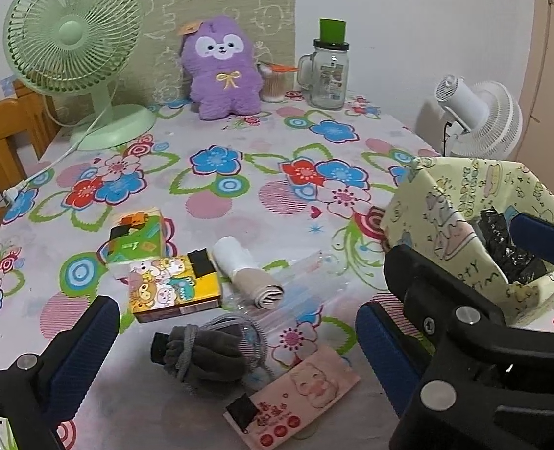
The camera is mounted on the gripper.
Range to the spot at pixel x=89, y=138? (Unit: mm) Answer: approximately 426 mm
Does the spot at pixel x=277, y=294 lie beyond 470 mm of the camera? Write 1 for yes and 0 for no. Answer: 0
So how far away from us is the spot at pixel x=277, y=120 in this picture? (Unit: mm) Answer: approximately 520 mm
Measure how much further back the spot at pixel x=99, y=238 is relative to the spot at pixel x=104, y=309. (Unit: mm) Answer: approximately 193 mm
